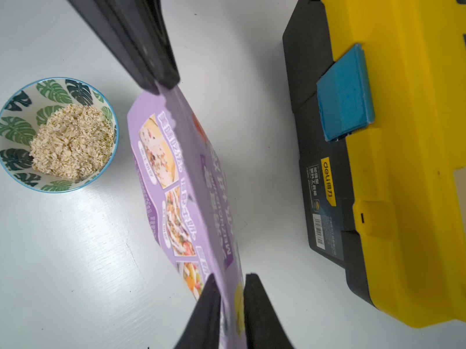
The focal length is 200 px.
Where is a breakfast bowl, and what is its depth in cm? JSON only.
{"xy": [15, 126], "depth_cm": 22.1}
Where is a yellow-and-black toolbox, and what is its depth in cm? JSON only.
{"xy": [411, 151], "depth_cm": 13.9}
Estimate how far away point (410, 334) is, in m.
0.312
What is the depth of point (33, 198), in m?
0.254
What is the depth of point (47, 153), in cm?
22.7
